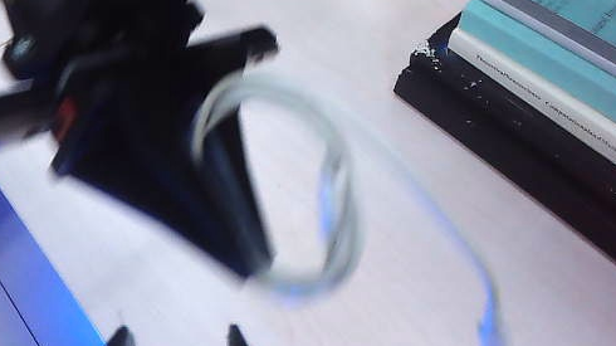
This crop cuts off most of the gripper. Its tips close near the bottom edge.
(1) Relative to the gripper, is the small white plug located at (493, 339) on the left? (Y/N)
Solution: N
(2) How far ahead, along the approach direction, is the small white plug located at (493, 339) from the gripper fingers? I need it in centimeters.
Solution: approx. 19.6 cm
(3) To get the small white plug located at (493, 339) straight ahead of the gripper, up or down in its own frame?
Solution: down
